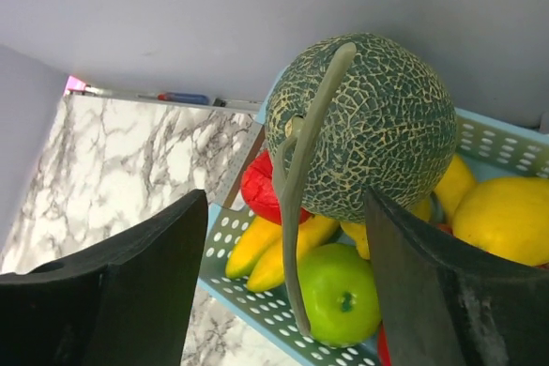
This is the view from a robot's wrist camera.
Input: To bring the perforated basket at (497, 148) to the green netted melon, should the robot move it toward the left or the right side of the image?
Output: left
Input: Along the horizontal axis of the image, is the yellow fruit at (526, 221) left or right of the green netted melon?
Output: right
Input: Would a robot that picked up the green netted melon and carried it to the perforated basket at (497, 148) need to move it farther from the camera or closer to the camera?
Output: farther
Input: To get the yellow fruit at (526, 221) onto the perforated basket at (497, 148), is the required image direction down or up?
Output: up
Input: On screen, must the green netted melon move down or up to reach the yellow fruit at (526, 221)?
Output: down
